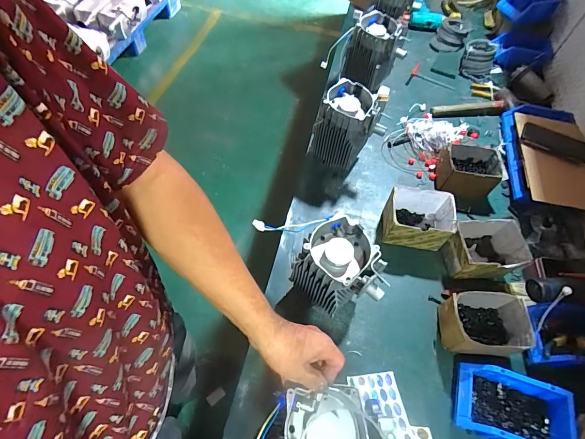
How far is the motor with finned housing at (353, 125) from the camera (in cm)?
88.9
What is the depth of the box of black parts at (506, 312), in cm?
70.6
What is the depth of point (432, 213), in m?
0.785
